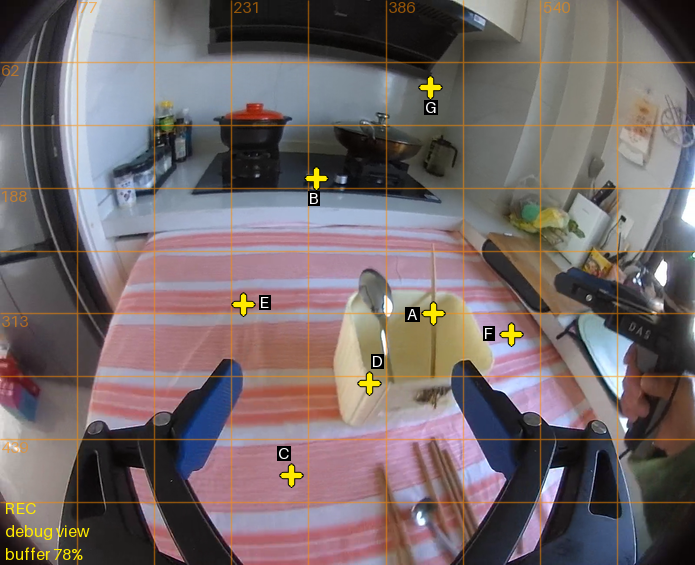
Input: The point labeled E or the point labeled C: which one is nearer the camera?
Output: point labeled C
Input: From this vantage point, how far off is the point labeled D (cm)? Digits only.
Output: 23.6
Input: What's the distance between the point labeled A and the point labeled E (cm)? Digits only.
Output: 29.8
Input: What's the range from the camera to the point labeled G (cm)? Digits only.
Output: 93.9
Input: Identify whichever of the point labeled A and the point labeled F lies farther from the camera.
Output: point labeled F
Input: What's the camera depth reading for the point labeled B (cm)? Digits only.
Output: 71.6
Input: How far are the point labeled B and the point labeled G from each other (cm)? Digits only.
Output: 80.7
